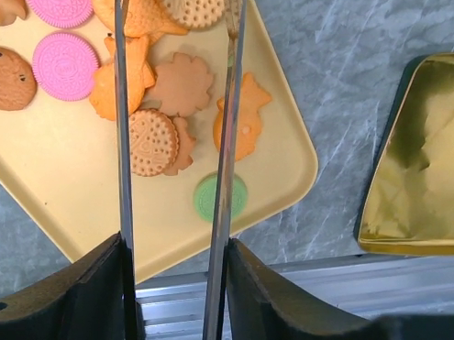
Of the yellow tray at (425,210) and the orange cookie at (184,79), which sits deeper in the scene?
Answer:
The yellow tray.
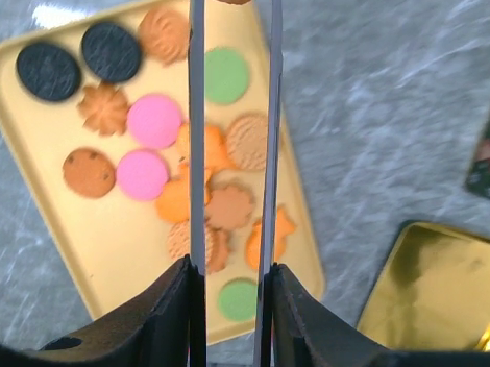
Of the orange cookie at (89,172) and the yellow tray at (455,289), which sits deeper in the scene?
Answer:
The yellow tray.
